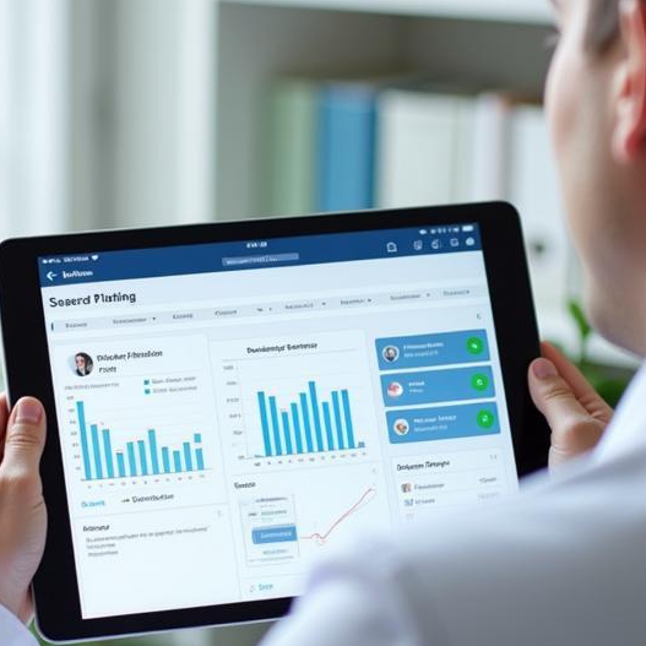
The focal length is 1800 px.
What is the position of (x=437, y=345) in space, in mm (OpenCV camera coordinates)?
(87, 17, 1382)

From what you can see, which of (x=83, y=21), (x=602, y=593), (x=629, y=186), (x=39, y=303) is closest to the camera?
(x=602, y=593)

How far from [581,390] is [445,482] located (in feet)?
0.44

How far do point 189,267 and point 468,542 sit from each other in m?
0.55

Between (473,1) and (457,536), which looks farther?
(473,1)

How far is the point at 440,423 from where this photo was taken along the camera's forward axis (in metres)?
1.38

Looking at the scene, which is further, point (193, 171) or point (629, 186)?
point (193, 171)

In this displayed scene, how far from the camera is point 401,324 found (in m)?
1.38

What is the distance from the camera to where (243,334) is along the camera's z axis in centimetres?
136

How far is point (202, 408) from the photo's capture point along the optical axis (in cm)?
135

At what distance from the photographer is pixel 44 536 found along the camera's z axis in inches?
51.1

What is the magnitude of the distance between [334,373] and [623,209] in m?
0.40

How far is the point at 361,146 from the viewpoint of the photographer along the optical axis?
2.61 metres

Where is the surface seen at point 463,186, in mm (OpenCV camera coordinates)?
(194, -187, 2506)

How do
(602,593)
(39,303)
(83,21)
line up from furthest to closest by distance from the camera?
(83,21)
(39,303)
(602,593)

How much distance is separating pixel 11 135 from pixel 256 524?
166 cm

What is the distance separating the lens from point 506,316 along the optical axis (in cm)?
140

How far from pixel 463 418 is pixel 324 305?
14 centimetres

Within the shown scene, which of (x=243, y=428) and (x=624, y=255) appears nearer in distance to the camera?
(x=624, y=255)

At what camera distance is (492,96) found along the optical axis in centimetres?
252

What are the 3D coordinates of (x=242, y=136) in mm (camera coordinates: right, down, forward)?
(-121, -277, 2685)

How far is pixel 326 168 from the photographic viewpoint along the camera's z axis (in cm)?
265

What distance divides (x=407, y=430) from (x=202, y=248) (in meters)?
0.21
